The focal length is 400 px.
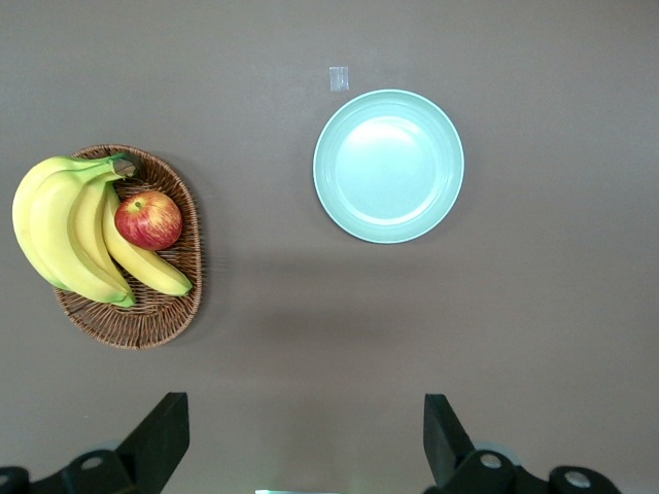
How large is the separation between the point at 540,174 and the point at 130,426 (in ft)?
2.350

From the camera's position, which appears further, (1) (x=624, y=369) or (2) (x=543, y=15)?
(1) (x=624, y=369)

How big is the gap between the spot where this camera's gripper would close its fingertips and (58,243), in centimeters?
41.9

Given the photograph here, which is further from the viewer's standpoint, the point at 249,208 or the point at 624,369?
the point at 624,369

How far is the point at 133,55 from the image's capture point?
0.512 metres

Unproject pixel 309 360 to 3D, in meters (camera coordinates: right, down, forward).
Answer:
(-0.035, 0.164, 0.599)

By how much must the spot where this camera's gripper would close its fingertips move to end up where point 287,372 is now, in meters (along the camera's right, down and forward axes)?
(-0.058, 0.120, 0.437)

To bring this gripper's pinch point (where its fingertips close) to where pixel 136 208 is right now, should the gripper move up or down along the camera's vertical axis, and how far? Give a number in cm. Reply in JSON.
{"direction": "up", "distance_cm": 11.5}

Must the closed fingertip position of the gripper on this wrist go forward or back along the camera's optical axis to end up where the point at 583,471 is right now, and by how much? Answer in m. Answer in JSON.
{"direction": "back", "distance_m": 0.068}

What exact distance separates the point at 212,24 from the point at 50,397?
595 millimetres

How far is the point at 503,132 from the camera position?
0.537m

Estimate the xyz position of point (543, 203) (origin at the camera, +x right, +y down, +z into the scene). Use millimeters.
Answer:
(295, -68, 556)

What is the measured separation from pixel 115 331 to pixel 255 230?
0.246m

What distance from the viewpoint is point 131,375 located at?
1.971ft

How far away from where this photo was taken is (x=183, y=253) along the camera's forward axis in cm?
55.1

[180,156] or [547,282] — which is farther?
[547,282]

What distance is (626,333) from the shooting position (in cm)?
59.6

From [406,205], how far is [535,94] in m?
0.225

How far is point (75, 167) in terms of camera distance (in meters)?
0.453

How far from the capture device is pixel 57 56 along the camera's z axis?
0.511 metres

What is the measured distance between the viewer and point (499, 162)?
545 mm

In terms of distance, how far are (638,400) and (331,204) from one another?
570mm

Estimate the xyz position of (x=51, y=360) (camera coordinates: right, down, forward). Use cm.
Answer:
(-42.2, 16.4, 59.5)

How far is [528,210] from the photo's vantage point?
55.8 cm

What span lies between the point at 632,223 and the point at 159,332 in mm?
690
